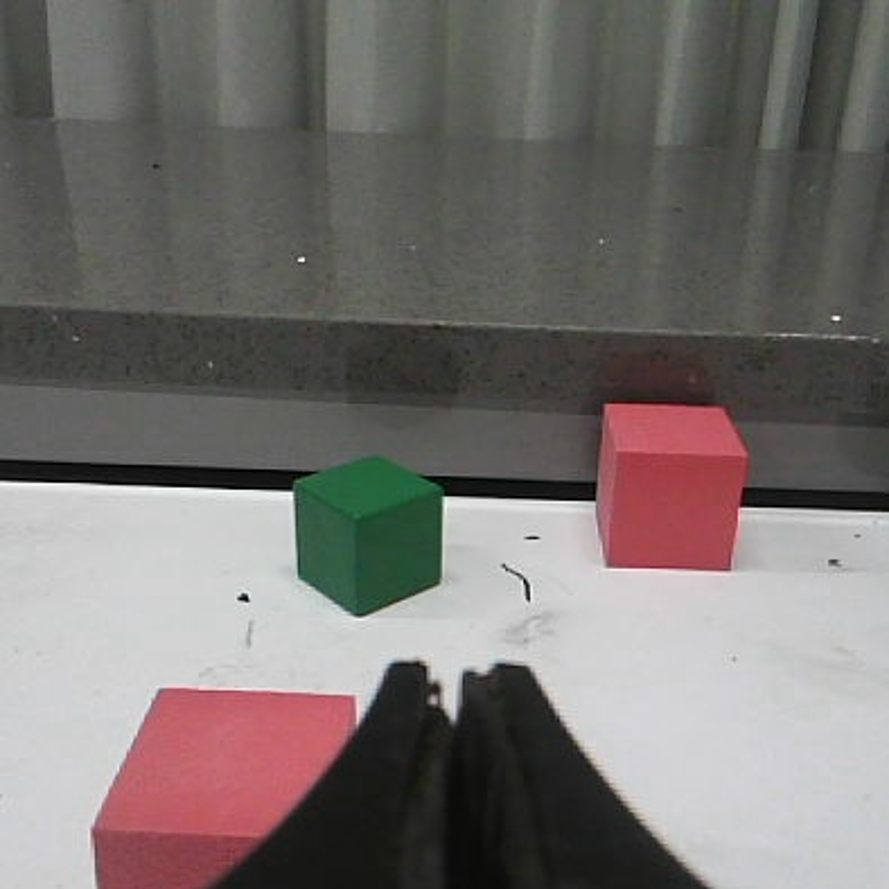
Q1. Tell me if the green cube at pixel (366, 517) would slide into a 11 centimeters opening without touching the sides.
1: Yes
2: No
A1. 1

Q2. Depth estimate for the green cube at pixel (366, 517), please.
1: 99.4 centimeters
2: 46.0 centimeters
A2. 2

